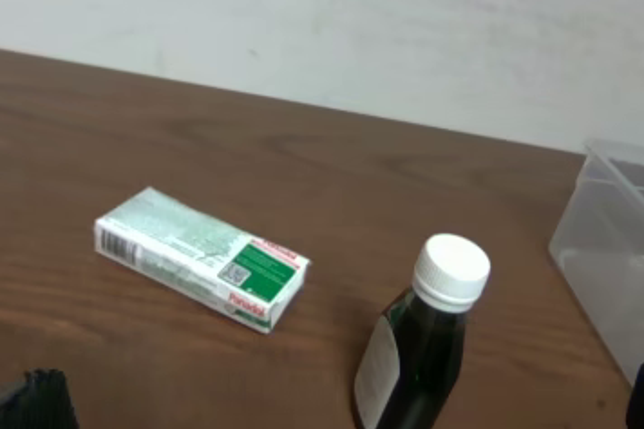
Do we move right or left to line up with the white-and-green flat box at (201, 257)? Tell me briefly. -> Pretty sure it's left.
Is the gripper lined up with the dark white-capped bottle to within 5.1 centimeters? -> no
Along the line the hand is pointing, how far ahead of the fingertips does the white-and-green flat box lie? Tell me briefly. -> 21.5 centimeters more.
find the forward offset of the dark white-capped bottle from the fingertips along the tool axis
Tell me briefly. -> That'd be 13.0 centimeters.
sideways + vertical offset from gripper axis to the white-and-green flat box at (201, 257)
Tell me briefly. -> Go 7.7 centimeters to the left and 11.3 centimeters down.
